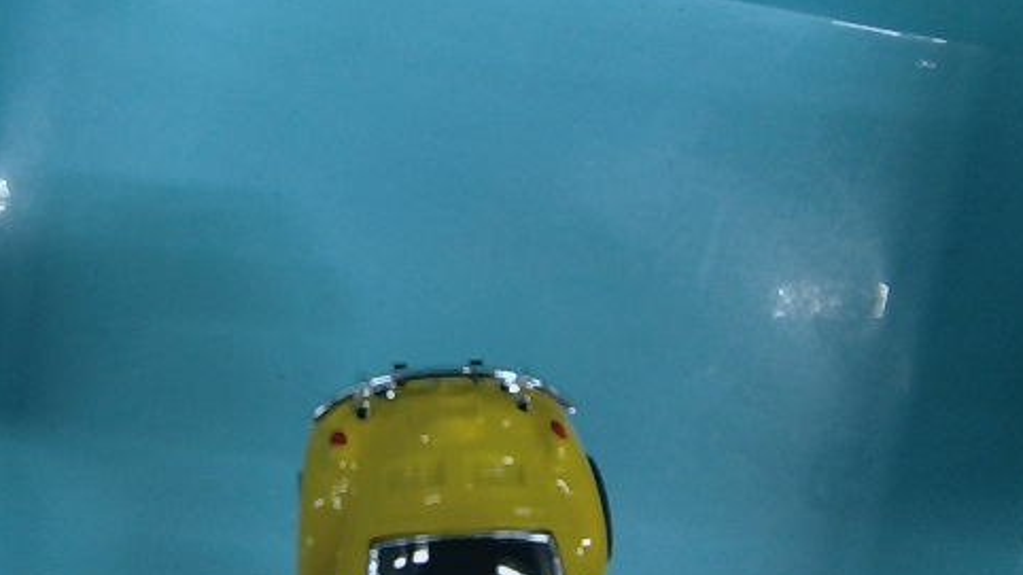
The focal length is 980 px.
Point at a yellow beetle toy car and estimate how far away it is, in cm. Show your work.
Location: (451, 491)
Opposite edges: (300, 532), (610, 532)
Apparent size = 610 - 300 = 310 px
Actual size ~ 4.1 cm
Depth = focal length * actual size / apparent size = 980 * 4.1 / 310 = 13.0 cm
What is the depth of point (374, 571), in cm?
11.8
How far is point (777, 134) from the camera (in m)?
0.23
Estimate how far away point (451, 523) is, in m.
0.12
